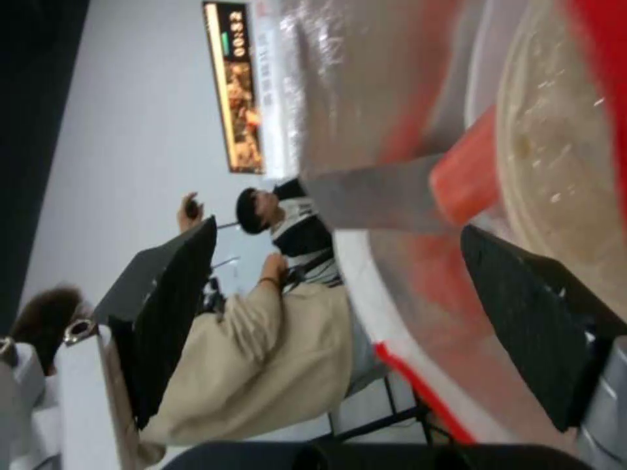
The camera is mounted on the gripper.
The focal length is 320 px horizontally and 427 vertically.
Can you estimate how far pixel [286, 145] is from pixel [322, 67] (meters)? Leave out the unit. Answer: 0.07
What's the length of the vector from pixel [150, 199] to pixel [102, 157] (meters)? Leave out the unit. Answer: 0.69
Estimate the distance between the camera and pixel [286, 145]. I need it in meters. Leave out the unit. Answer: 0.34
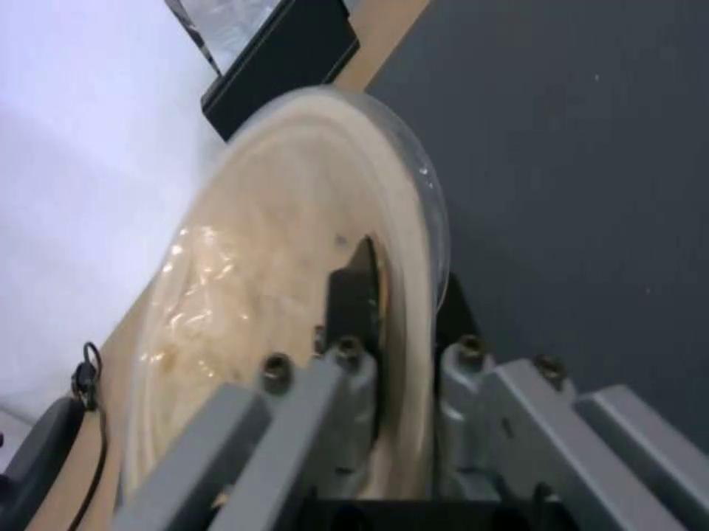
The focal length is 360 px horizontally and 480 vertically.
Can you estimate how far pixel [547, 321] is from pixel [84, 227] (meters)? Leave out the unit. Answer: 0.68
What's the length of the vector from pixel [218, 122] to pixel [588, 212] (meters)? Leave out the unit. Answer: 0.39
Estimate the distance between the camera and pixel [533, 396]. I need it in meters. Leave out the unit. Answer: 0.08
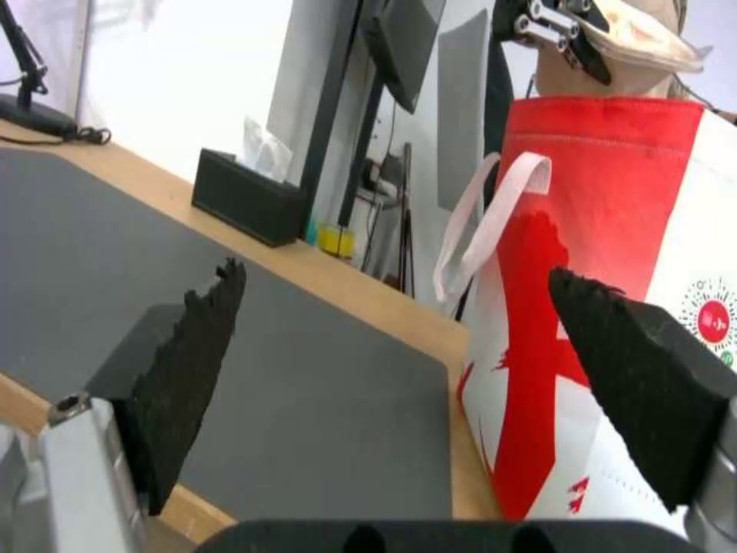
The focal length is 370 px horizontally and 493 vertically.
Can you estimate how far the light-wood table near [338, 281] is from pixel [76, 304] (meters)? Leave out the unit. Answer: 0.44
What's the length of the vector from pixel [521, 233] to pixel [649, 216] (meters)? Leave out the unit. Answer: 0.09
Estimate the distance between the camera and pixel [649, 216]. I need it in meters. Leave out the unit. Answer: 0.26
